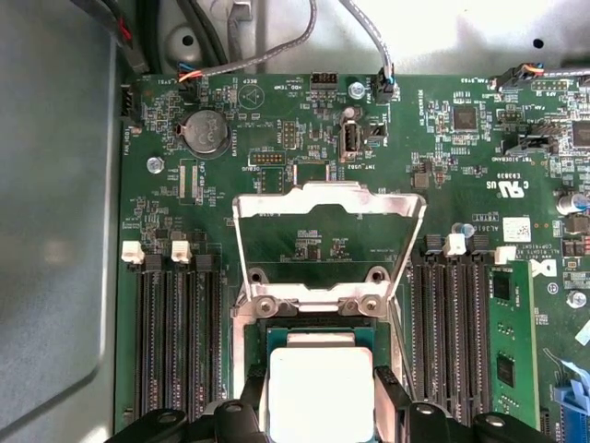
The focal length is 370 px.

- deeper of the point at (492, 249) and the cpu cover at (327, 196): The point at (492, 249)
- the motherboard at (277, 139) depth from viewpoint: 17.1 cm
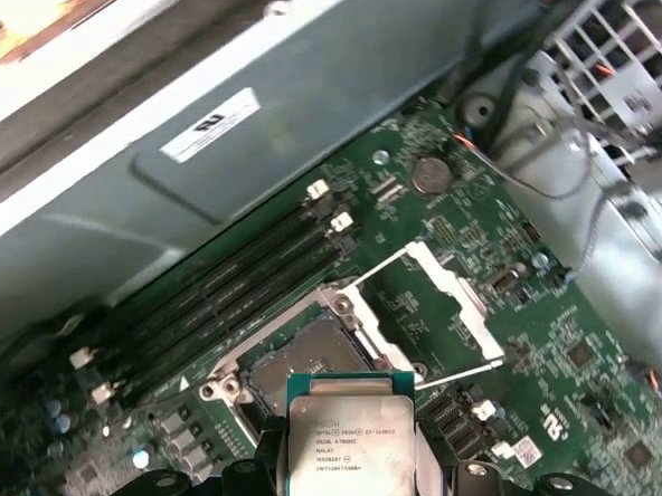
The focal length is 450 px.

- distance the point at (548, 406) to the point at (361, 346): 10.3 cm
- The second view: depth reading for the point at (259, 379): 22.5 cm
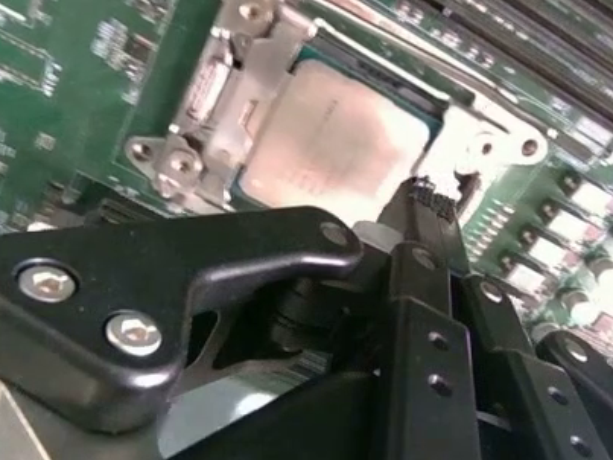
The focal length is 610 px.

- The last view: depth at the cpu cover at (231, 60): 15.8 cm
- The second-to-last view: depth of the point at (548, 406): 23.1 cm
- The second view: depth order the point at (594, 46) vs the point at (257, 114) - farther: The point at (594, 46)
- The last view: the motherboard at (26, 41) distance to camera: 16.8 cm
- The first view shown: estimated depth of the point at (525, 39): 19.2 cm
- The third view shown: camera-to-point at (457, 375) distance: 8.7 cm
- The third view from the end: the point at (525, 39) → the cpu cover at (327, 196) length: 16.3 cm
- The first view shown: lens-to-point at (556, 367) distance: 16.6 cm
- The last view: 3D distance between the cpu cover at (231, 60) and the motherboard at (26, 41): 5.6 cm
